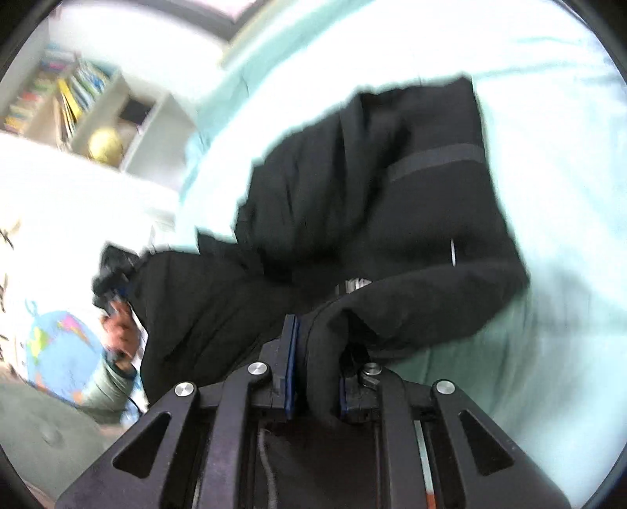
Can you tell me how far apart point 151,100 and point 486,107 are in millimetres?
1559

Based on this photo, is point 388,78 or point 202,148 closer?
point 388,78

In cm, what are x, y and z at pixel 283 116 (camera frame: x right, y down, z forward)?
(-8.3, -39.9, 57.9)

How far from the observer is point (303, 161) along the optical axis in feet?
0.931

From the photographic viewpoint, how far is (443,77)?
267 millimetres

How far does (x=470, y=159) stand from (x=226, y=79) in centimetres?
118.8

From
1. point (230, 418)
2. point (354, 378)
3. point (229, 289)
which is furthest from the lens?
point (229, 289)

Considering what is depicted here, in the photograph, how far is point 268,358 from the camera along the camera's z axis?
8.9 centimetres

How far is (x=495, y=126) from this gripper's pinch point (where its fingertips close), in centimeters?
32.4

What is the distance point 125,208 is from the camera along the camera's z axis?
903mm

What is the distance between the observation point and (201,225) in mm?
799

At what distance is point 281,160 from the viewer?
11.64 inches

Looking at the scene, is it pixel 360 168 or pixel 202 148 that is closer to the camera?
pixel 360 168

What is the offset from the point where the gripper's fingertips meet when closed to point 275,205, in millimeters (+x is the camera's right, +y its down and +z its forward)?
(-43, -100, 136)

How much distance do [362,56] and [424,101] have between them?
308 mm

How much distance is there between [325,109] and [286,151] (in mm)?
254

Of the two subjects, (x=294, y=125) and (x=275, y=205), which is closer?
(x=275, y=205)

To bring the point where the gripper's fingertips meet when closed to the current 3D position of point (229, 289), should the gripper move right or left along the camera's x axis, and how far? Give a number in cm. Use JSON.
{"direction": "left", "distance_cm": 7.4}

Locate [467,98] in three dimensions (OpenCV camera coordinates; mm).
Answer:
(213, -225, 225)

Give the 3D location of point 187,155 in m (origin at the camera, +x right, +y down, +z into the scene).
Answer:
(-0.645, -0.545, 1.040)

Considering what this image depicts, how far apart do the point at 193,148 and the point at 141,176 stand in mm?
307

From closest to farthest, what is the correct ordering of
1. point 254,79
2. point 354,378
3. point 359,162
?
1. point 354,378
2. point 359,162
3. point 254,79

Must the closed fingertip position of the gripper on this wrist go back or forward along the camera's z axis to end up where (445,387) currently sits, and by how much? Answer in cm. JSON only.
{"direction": "back", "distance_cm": 6.3}

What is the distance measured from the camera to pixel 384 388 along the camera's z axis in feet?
0.230

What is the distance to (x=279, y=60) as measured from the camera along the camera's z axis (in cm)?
69.1

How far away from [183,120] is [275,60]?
80.8 centimetres

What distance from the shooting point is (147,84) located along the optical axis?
0.825 meters
